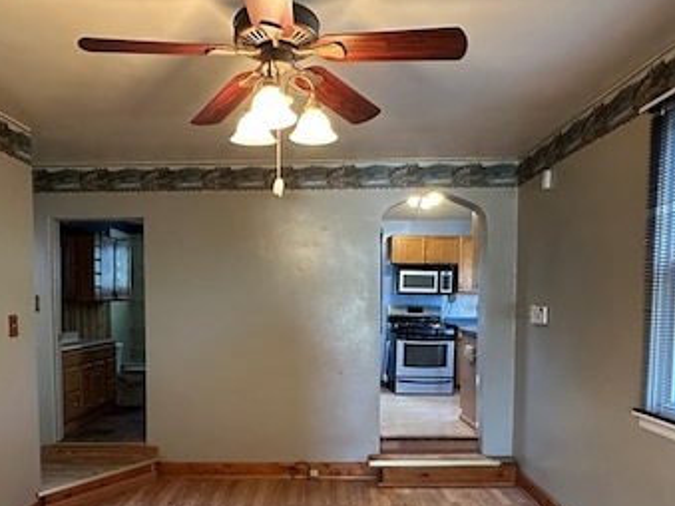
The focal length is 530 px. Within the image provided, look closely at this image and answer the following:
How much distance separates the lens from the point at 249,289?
13.7ft

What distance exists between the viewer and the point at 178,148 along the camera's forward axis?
12.6ft

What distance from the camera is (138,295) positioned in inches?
262

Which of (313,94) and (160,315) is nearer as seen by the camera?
(313,94)

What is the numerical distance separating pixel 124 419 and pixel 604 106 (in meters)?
4.85

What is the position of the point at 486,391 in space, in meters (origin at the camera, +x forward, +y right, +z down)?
(4.18, 1.17, 1.12)

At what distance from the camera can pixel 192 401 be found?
161 inches

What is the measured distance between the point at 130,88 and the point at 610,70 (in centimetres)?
231

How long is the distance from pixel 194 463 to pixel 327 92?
3.18 m

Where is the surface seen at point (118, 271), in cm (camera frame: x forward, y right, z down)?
(606, -254, 25)

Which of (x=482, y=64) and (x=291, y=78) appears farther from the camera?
(x=482, y=64)

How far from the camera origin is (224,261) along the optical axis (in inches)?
165

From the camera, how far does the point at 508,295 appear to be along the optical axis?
4.25 meters

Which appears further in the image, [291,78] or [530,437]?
[530,437]

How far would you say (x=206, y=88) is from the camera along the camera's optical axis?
2.78m

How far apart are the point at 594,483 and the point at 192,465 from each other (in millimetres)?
2849

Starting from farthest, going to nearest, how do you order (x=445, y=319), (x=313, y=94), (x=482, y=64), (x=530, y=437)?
(x=445, y=319)
(x=530, y=437)
(x=482, y=64)
(x=313, y=94)

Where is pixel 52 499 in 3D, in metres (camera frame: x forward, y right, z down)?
(3.21, -1.87, 1.61)

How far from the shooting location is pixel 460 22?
7.24 feet

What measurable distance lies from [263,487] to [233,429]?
519mm

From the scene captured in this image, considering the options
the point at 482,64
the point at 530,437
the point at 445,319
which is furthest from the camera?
the point at 445,319

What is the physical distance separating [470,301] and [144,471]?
16.3 ft

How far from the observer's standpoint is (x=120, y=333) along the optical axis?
646cm
